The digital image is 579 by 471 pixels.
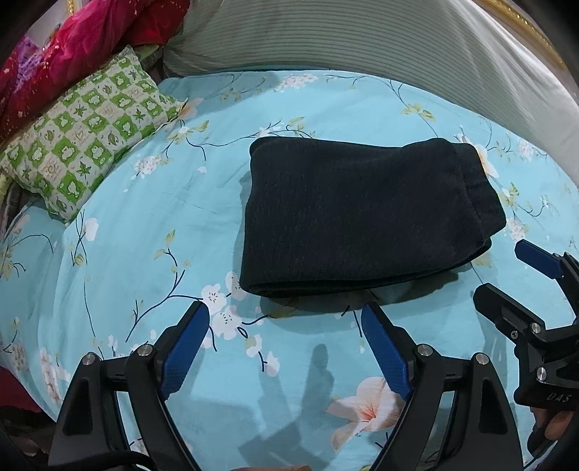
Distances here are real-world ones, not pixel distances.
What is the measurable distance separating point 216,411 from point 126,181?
328 millimetres

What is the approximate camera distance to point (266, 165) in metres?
0.191

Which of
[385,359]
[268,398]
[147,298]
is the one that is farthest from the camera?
[147,298]

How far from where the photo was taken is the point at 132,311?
0.586 ft

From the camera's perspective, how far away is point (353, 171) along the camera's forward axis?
181 millimetres

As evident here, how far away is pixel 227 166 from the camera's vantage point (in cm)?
27.6

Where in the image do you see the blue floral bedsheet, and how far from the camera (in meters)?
(145, 236), 0.225 meters

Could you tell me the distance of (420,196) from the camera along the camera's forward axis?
0.164 meters

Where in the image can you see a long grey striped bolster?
(362, 36)

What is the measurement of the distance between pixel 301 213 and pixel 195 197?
152mm

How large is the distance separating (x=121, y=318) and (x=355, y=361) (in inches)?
8.89

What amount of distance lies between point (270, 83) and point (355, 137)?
23.2 cm

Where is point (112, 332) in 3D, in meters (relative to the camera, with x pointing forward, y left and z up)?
(0.164, 0.180, -0.093)

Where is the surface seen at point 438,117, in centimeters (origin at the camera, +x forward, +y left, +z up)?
(30.2, -29.3, 23.8)

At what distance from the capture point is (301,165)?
187mm

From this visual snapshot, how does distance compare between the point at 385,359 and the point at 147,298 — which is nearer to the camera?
the point at 385,359

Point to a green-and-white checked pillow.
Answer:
[83, 130]

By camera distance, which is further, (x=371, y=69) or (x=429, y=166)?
(x=371, y=69)

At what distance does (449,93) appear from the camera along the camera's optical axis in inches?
11.30

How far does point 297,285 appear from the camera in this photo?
0.148 m

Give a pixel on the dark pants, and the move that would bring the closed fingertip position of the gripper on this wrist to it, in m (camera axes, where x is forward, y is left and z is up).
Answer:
(358, 214), offset (0.033, -0.056, 0.056)
